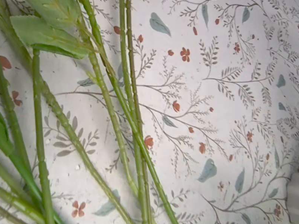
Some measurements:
<question>How far is the spot at (264, 163) away from the spot at (91, 9)?
[1] 13.2 centimetres [2] 47.3 centimetres [3] 20.2 centimetres [4] 30.9 centimetres</question>
<answer>4</answer>
<question>How do the spot at (91, 9) and the spot at (244, 162) compare, which is closer to the camera?
[1] the spot at (91, 9) [2] the spot at (244, 162)</question>
<answer>1</answer>
<question>which one is more distant the spot at (83, 81) or the spot at (264, 163)
[1] the spot at (83, 81) [2] the spot at (264, 163)</question>
<answer>2</answer>
